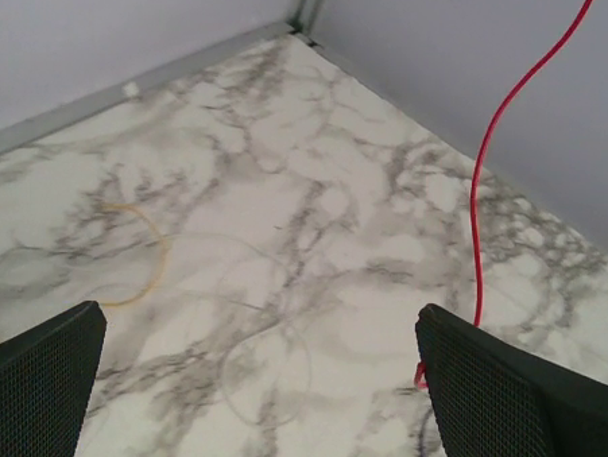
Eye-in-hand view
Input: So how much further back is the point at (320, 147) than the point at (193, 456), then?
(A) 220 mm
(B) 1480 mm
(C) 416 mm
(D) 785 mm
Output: A
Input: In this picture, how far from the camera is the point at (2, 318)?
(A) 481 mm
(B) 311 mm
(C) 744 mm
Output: B
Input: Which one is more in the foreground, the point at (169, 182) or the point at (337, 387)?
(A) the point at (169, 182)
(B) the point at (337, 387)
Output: B
